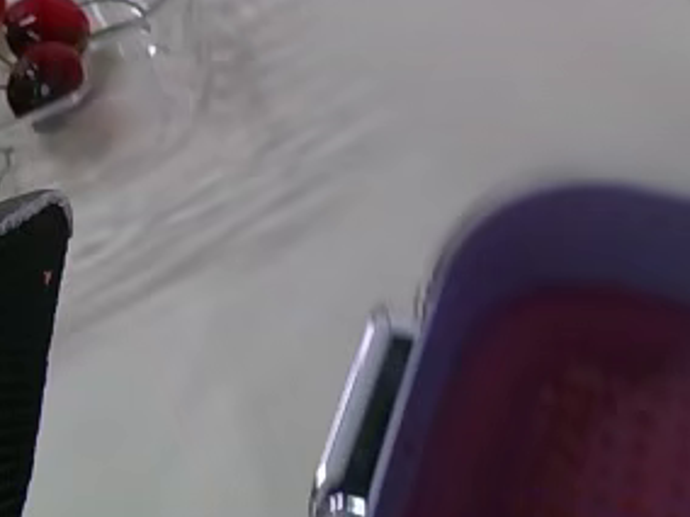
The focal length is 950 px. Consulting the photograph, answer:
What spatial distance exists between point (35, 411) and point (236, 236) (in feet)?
0.74

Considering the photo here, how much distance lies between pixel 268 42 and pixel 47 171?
9.5cm

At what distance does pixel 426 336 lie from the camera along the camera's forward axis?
203 mm

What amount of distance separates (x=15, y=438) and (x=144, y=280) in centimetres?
22.7

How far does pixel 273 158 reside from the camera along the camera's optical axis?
32.7 centimetres

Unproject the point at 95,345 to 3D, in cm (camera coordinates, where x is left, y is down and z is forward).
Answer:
(7.7, 2.6, 29.5)

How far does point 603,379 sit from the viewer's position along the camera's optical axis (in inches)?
9.84

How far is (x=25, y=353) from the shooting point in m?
0.09

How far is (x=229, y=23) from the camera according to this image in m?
0.36

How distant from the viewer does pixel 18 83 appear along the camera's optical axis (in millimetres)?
328

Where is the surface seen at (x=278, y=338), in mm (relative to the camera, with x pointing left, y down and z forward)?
(20, 23, 290)

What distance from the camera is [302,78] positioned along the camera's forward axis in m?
0.35

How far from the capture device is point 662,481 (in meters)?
0.24

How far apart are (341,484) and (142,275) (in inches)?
5.60

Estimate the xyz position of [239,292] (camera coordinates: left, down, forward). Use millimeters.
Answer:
(33, 10, 300)

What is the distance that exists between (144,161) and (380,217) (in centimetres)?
8.7

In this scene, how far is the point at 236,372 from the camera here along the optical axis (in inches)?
11.23

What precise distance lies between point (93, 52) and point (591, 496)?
9.48 inches
